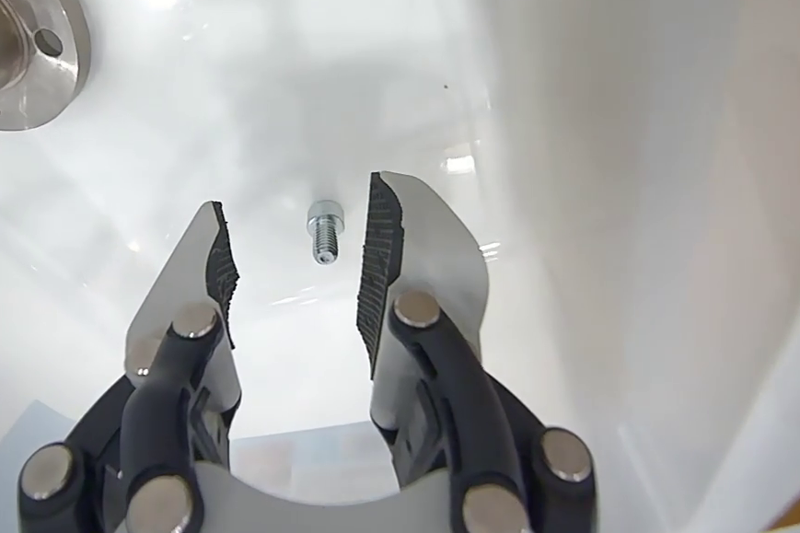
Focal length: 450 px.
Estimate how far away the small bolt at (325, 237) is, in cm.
14.8
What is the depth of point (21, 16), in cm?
10.0
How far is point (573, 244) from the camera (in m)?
0.124
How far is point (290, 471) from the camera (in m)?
0.138
